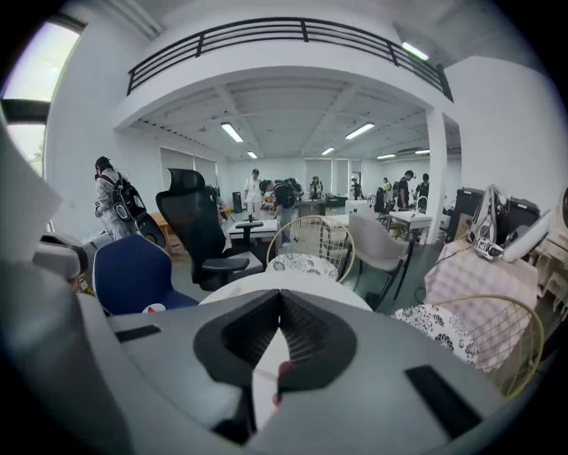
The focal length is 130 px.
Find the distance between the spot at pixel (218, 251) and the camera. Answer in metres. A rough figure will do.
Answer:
Somewhere near 1.02 metres.
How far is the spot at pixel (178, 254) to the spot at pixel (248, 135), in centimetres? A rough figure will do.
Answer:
Best guess: 371 centimetres.
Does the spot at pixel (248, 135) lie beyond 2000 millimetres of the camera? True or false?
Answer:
true
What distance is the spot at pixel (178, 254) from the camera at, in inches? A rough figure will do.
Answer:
I'd estimate 96 inches.
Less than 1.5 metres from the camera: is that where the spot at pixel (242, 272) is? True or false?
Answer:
true
